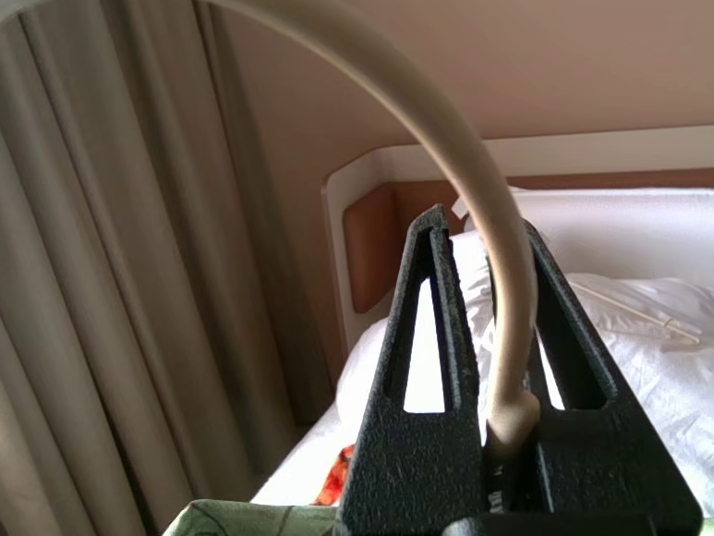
> From where the camera stands, is the point at 702,188 or the point at 238,361 closer?
Options: the point at 702,188 | the point at 238,361
the point at 702,188
> In this photo, does the point at 304,490 lie less than 3 metres from the point the shot was taken from?
Options: No | Yes
Yes
> how far between the point at 702,188 and the point at 214,152
Options: 1.45 metres | 0.68 metres | 6.64 metres | 3.11 metres
1.45 metres
> Say whether the point at 214,152 is located less than 0.8 metres from the camera that shot this.
Options: Yes | No
No
> Checking: how far is the point at 542,182 from my camera right now?
Options: 0.95 metres | 1.52 metres
1.52 metres
> i need the depth for the point at 114,496
Options: 2.55 metres | 1.65 metres
1.65 metres
> Need depth of the point at 155,432 from the camera.
Options: 0.72 metres | 1.73 metres | 1.12 metres
1.73 metres
